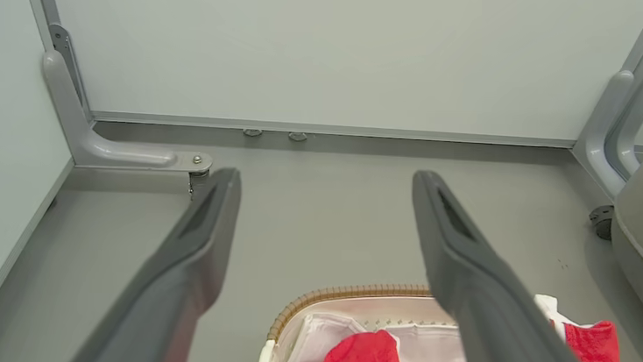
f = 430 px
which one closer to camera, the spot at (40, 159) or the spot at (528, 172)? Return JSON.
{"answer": "spot at (40, 159)"}

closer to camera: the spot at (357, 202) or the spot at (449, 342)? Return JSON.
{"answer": "spot at (449, 342)"}

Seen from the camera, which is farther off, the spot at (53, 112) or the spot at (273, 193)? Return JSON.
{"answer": "spot at (273, 193)"}

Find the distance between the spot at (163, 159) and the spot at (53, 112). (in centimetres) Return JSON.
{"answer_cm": 17.1}

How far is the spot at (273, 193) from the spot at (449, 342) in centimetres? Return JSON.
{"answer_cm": 41.3}

